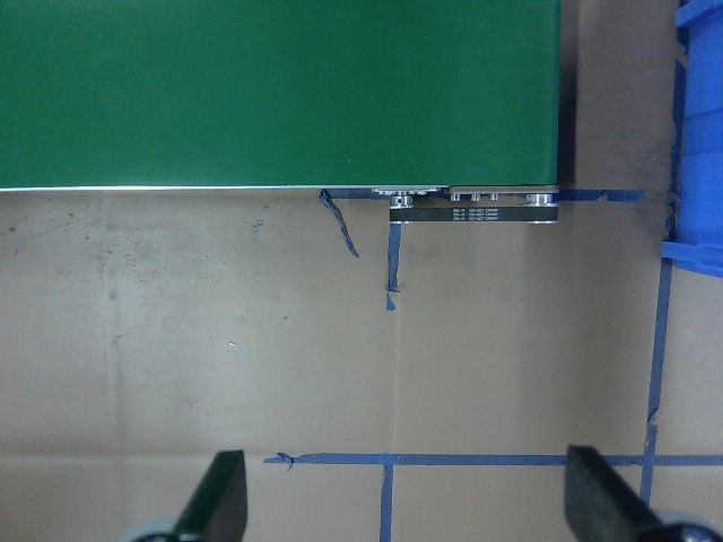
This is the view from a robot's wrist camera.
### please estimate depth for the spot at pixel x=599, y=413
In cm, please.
46.9 centimetres

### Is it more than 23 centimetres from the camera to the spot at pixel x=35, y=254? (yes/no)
yes

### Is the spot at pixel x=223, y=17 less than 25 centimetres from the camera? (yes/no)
no

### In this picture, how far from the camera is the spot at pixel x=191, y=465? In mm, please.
475 millimetres

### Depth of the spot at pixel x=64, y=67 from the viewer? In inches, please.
14.5 inches

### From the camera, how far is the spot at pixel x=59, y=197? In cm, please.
44.5 centimetres

